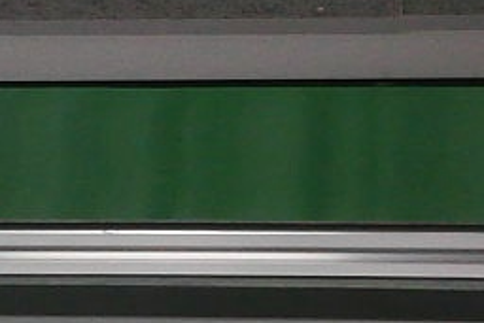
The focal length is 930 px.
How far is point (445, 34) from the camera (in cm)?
67.5
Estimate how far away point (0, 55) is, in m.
0.695
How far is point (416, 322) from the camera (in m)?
0.412
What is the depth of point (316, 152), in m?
0.416
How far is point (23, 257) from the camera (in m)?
0.368
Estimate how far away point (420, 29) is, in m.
0.675
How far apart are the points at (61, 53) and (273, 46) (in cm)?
15.8
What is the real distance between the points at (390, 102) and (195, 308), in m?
0.141
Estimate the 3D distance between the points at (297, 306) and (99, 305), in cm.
9.1
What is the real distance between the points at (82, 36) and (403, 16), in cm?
23.6
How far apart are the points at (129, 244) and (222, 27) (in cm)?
34.6
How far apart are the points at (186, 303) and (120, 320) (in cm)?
3.3
